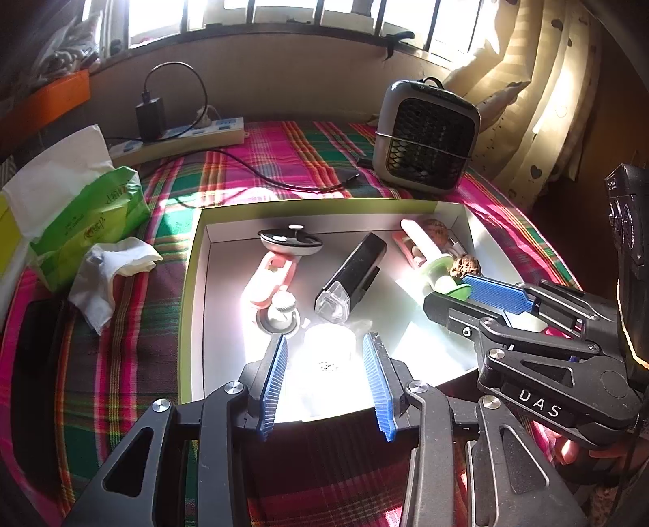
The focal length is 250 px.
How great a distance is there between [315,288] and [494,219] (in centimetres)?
28.3

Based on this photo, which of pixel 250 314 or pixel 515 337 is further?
pixel 250 314

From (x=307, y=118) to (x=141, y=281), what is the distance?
18.22 inches

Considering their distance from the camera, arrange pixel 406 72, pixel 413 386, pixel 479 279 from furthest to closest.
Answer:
pixel 406 72
pixel 479 279
pixel 413 386

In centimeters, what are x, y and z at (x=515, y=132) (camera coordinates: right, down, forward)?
(55.9, -42.0, 47.7)

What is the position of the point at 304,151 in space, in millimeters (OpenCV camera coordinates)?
(-28, -178, 325)

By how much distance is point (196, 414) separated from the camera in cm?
6.7

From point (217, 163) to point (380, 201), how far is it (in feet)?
0.716

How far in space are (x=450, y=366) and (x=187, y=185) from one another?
30.7cm

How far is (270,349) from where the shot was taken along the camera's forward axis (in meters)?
0.104

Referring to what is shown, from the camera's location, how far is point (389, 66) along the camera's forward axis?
0.409 metres

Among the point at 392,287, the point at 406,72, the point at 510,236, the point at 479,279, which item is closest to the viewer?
the point at 479,279

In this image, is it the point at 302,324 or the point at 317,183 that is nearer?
the point at 302,324

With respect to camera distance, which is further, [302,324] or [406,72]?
[406,72]

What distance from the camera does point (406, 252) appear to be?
199 mm

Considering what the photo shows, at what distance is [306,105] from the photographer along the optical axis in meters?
0.452

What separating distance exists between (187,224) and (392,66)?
1.841ft

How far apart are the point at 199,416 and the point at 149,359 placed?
0.089m

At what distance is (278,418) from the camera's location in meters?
0.115

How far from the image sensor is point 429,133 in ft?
0.733

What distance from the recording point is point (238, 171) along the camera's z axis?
0.266 m

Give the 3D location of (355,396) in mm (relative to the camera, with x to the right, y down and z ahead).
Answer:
(18, 68, 128)

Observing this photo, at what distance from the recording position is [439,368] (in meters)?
0.144
